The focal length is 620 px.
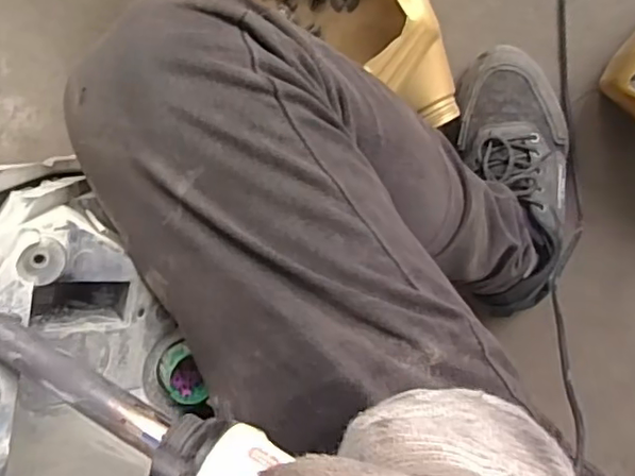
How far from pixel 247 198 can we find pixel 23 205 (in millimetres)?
100

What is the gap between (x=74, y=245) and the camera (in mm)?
274

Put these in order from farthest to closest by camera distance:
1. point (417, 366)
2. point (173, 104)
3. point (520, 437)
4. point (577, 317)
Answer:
point (577, 317) → point (417, 366) → point (173, 104) → point (520, 437)

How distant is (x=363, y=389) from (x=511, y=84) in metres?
0.415

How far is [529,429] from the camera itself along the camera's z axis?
201 millimetres

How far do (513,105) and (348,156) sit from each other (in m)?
0.344

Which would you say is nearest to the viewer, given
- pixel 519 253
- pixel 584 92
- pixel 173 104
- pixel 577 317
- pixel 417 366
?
pixel 173 104

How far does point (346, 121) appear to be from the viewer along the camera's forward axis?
0.999 ft

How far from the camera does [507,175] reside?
0.557 meters

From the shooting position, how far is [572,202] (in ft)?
1.967

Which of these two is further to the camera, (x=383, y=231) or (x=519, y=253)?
(x=519, y=253)

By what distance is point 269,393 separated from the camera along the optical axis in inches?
10.95

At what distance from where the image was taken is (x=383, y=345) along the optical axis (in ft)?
0.911

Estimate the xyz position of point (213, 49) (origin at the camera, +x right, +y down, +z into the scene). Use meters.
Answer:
(-0.046, -0.085, 0.267)

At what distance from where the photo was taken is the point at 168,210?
0.269 meters

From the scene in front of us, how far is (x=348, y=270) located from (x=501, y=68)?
39.1 centimetres

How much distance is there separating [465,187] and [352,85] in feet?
0.486

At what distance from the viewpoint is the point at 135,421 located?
19.5 centimetres

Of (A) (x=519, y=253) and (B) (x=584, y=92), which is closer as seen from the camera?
(A) (x=519, y=253)

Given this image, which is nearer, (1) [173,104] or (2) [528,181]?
(1) [173,104]

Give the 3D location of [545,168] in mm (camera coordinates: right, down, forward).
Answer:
(216, -68, 571)

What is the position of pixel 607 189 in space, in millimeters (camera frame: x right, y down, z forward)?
(310, -54, 643)

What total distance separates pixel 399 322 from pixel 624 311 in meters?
0.495
